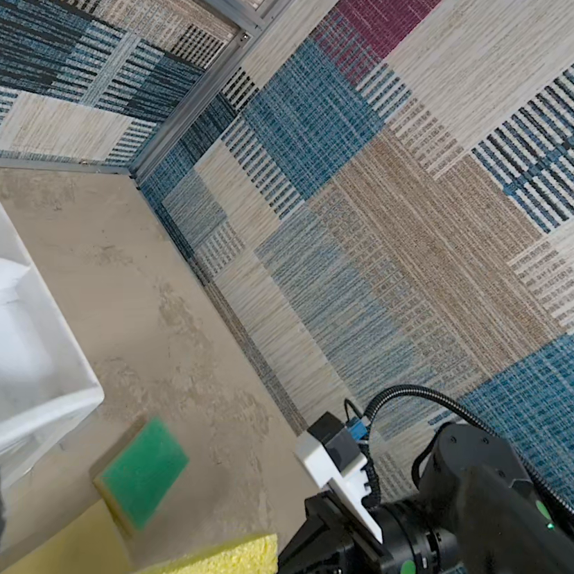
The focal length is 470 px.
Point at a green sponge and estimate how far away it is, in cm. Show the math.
Location: (134, 482)
Opposite edges: (110, 510), (177, 442)
Span in pixels = √((177 − 110)² + (510 − 442)²) = 95 px
Actual span ≈ 11.4 cm
Distance from the camera = focal length × actual span / span in pixels = 470 × 11.4 / 95 = 56.4 cm
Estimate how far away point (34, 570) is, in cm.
39.9
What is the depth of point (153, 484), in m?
0.539
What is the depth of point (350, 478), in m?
0.369
